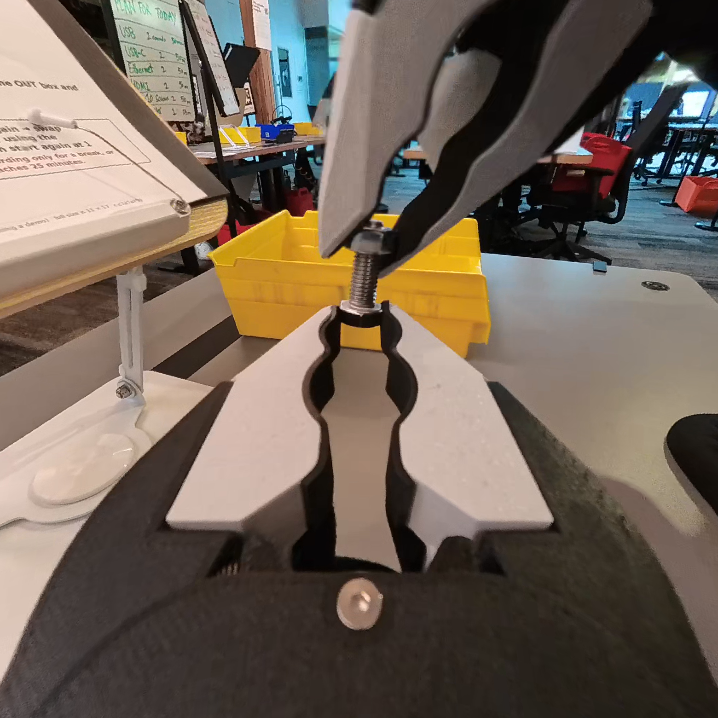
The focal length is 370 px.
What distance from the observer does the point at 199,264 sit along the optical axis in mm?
2624

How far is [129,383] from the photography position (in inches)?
12.80

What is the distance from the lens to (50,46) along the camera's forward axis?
0.248 metres

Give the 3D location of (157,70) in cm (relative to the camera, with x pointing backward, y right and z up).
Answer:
(-100.2, -56.0, 80.6)

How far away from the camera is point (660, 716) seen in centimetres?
4.1

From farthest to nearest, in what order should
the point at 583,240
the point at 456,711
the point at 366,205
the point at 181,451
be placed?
the point at 583,240 > the point at 366,205 > the point at 181,451 > the point at 456,711

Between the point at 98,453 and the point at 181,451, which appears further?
the point at 98,453

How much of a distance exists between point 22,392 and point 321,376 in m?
0.415

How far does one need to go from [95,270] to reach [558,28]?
23.3 cm

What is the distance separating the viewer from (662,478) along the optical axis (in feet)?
0.902

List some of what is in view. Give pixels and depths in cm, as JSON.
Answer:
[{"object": "grey table", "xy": [590, 359], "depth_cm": 40.0}, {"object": "tilted document stand", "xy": [40, 120], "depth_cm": 21.6}, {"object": "yellow bin", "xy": [279, 287], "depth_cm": 38.7}, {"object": "steel bolt", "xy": [363, 282], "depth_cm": 12.8}, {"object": "nut", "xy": [371, 238], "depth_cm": 11.9}]

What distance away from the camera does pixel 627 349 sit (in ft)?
1.366

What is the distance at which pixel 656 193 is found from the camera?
458.6 centimetres

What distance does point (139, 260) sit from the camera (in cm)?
23.0

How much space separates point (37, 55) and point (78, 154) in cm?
8.3

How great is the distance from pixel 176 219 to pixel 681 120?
268.14 inches

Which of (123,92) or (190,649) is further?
(123,92)

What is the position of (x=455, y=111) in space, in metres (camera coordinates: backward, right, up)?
(-0.122, 0.033, 0.084)
